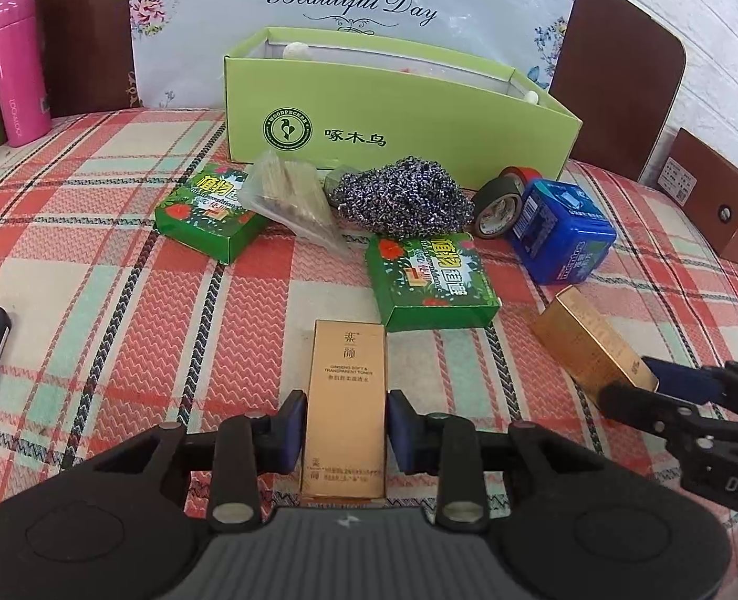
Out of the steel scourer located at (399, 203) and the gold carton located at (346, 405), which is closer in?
Should be the gold carton.

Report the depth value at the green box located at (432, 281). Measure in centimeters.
Somewhere near 20.5 cm.

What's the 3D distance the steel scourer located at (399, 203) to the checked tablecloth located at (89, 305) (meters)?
Approximately 0.180 m.

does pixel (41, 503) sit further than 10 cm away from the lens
No

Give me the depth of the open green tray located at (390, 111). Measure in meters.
It's 0.258 m away.

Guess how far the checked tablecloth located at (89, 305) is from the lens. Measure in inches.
The checked tablecloth located at (89, 305) sits about 6.9 in away.

